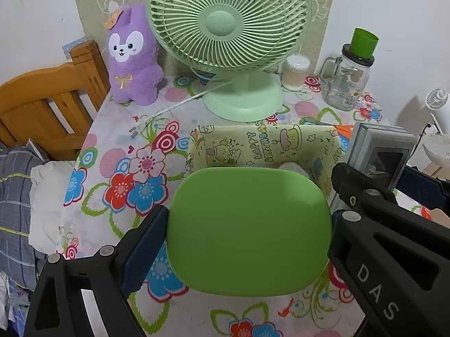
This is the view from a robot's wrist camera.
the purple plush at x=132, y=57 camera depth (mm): 347
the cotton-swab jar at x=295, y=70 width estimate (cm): 5.8
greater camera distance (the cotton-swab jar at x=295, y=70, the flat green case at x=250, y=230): cotton-swab jar
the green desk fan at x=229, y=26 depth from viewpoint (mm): 216
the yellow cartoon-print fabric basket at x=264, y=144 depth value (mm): 293
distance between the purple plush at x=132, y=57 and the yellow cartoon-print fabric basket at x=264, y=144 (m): 0.317
